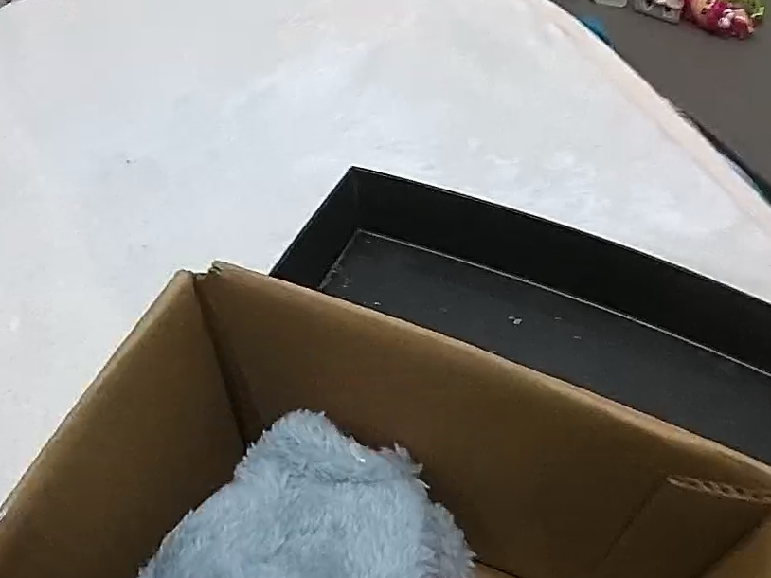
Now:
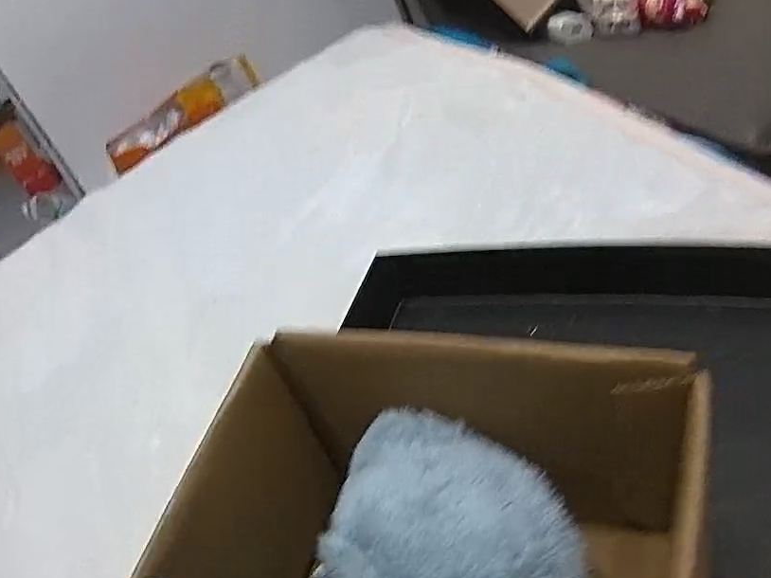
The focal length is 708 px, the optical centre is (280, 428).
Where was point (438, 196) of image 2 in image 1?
[426, 118]
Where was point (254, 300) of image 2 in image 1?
[175, 171]
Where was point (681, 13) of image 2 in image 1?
[727, 22]
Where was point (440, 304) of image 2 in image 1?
[407, 251]
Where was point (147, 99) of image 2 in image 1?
out of view
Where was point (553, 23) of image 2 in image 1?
out of view
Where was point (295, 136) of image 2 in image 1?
out of view
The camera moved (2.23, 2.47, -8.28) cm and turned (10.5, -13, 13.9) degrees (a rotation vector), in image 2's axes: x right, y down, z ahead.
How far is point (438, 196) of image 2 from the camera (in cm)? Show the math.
Match in image 1: (426, 118)
Lens distortion: too large to triangulate
Estimated depth ≈ 44.9 cm
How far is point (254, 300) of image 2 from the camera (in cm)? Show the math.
Match in image 1: (175, 171)
Lens distortion: too large to triangulate
Estimated depth ≈ 46.2 cm
